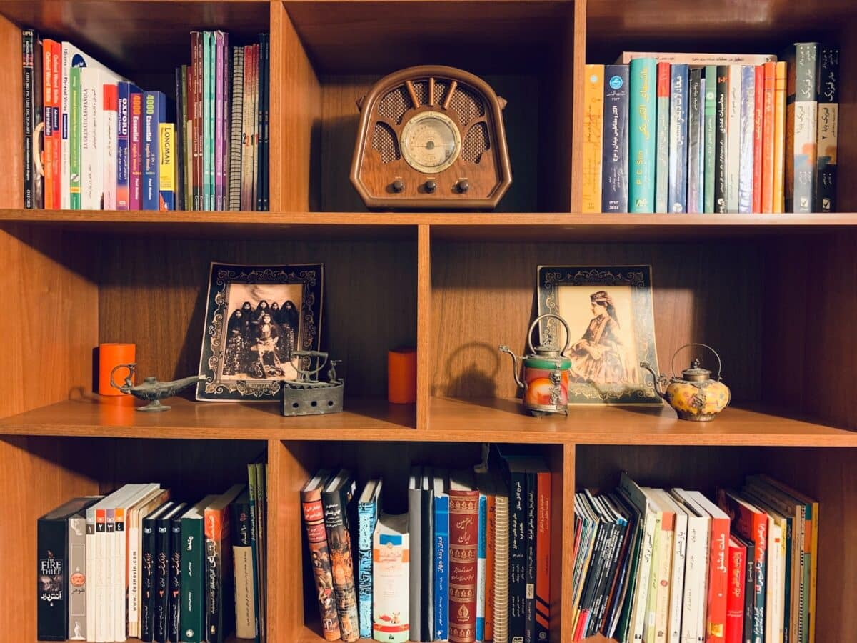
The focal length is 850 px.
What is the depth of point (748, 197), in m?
1.28
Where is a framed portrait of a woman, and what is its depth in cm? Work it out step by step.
Position in the image: (601, 329)
Edge pixels: (578, 266), (627, 403)
Size in pixels = sqrt((627 - 578)^2 + (403 - 266)^2) = 145 px
Real size ≈ 25.2 cm
Distance from the camera = focal length * real size / size in pixels = 850 * 25.2 / 145 = 147.7 cm
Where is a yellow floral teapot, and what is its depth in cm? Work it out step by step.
Position in the image: (693, 389)
Edge pixels: (640, 363), (725, 406)
Size in pixels = sqrt((725 - 640)^2 + (406 - 363)^2) = 95 px
Real size ≈ 14.6 cm
Distance from the camera = focal length * real size / size in pixels = 850 * 14.6 / 95 = 130.6 cm
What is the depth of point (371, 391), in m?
1.51
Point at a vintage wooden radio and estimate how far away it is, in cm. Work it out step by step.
Position in the image: (432, 141)
Edge pixels: (358, 140), (505, 145)
Size in pixels = sqrt((505 - 358)^2 + (145 - 140)^2) = 147 px
Real size ≈ 22.6 cm
Distance from the camera = focal length * real size / size in pixels = 850 * 22.6 / 147 = 130.7 cm
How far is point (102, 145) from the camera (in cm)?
131.3
